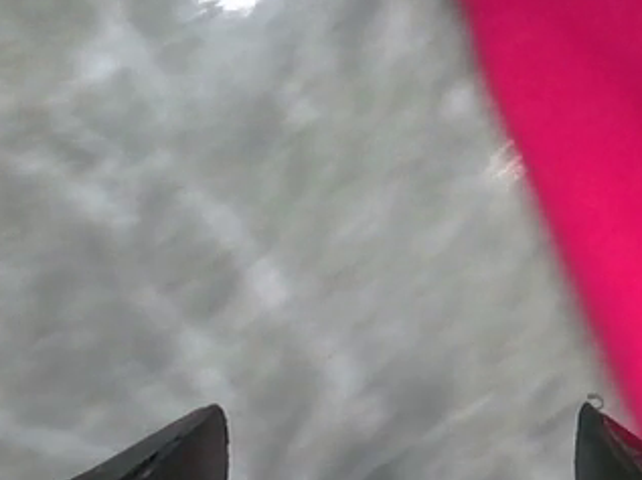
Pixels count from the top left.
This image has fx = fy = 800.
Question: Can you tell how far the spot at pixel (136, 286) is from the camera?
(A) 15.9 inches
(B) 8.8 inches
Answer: B

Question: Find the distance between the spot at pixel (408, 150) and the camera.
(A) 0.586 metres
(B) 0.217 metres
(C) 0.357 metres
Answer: B

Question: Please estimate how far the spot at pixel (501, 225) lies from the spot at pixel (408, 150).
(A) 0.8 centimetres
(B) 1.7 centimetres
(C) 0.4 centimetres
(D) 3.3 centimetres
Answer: D

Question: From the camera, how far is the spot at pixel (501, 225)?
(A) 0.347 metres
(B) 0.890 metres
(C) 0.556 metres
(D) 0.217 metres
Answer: D

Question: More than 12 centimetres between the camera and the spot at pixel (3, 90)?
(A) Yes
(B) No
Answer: A

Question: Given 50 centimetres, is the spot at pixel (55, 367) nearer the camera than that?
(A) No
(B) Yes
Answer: B

